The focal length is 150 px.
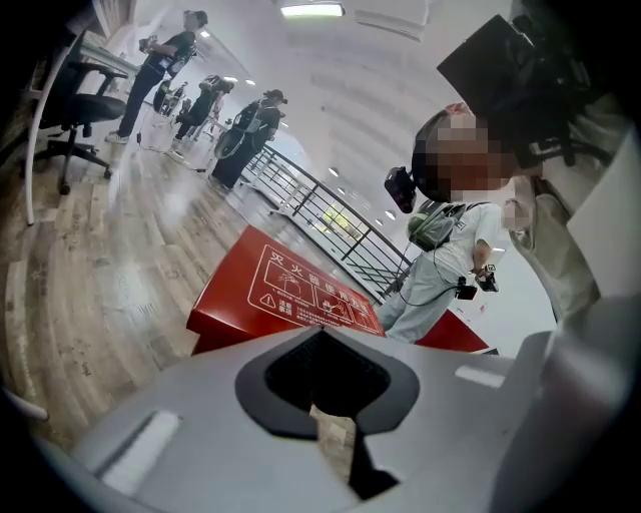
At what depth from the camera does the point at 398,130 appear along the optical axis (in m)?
2.89

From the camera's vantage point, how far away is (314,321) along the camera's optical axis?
0.18 metres

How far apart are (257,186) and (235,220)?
6.980 ft

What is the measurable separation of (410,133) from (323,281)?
4430 millimetres

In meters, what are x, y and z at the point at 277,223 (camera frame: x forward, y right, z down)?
(2.443, -0.695, -0.501)

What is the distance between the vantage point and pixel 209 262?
801mm

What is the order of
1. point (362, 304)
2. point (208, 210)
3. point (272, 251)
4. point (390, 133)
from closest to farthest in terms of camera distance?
1. point (272, 251)
2. point (362, 304)
3. point (208, 210)
4. point (390, 133)

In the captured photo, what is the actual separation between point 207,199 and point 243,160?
2.897 feet

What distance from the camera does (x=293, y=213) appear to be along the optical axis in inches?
128.08

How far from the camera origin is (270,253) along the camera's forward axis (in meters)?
0.23

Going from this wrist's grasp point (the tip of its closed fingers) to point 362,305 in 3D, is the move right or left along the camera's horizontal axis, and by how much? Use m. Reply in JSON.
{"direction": "right", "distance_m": 0.090}

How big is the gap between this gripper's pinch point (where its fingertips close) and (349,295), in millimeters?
222

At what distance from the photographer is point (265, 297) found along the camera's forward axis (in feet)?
0.52

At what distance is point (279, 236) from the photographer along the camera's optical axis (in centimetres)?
202.7

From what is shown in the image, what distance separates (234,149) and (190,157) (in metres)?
1.10

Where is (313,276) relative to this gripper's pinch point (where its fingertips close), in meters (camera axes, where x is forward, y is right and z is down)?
(0.166, -0.018, -0.013)

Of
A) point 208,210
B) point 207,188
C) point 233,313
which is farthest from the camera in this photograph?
point 207,188

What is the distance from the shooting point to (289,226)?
278.1cm

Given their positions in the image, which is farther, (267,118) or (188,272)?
(267,118)

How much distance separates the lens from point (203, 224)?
1.01 m

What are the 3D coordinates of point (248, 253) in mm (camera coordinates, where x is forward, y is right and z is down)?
(191, -94, 0)

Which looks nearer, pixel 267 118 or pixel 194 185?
pixel 194 185

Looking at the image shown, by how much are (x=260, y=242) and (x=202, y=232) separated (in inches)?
41.01

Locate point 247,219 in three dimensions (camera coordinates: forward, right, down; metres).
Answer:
(1.686, -0.856, -0.407)

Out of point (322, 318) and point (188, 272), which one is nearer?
point (322, 318)

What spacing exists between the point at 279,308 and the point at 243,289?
0.04 m

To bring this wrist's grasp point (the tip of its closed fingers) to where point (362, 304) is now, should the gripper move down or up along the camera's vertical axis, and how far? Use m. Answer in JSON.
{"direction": "down", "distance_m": 0.063}
